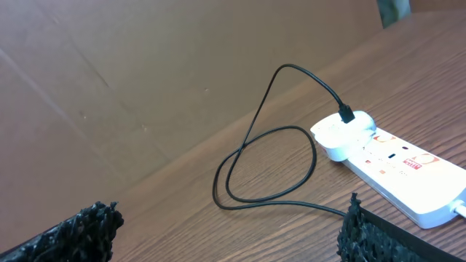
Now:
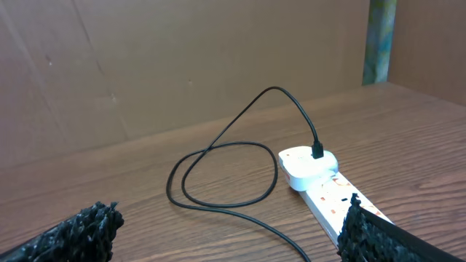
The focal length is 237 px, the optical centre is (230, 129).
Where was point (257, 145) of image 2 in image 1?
[288, 128]
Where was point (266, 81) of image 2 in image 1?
[277, 62]
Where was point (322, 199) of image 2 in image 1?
[368, 161]
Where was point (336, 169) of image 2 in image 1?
[373, 127]
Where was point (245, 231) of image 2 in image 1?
[297, 217]
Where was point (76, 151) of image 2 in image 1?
[129, 185]
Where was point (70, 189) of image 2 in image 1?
[134, 220]
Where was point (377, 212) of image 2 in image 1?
[434, 158]
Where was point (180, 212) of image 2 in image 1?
[231, 215]
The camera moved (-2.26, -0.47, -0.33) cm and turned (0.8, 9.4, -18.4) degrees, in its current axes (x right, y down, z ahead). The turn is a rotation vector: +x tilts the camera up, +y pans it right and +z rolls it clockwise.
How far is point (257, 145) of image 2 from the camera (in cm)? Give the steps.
In image 1: (288, 128)
Lens distortion: small
With the camera's turn undone = (288, 128) rotated by (-0.8, -9.4, 18.4) degrees = (246, 143)
Shift in x = 246 - 257 = -11 px
Pixels from centre = 246 - 230 = 16 px
Depth = (focal length * move right - pixels from centre * move ahead) / shift = (237 * (-2.26) - 16 * (-0.33)) / (-11) = (-535.62 - (-5.28)) / (-11) = -530.34 / (-11) = 48.2 cm
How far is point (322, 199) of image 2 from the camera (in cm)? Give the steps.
In image 1: (368, 161)
Lens distortion: small
With the camera's turn undone = (368, 161) rotated by (-0.8, -9.4, 18.4) degrees = (305, 195)
Shift in x = 305 - 322 = -17 px
Pixels from centre = 305 - 230 = 75 px
Depth = (focal length * move right - pixels from centre * move ahead) / shift = (237 * (-2.26) - 75 * (-0.33)) / (-17) = (-535.62 - (-24.75)) / (-17) = -510.87 / (-17) = 30.1 cm
